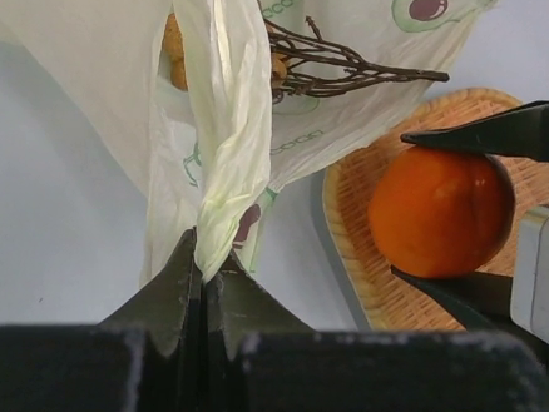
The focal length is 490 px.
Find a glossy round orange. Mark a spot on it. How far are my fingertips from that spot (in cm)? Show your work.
Where the fingertips would meet: at (202, 236), depth ~ 14.9 cm
Glossy round orange: at (440, 211), depth ~ 26.0 cm
Forward = object depth - fingertip depth = 26.0 - 14.9 = 11.1 cm
Right of the fingertips ~ 12.5 cm
Down from the fingertips ~ 0.0 cm
Distance = sqrt(forward**2 + right**2 + down**2) = sqrt(11.1**2 + 12.5**2 + 0.0**2) = 16.7 cm
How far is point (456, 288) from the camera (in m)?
0.258
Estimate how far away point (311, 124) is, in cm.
31.6
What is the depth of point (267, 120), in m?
0.126
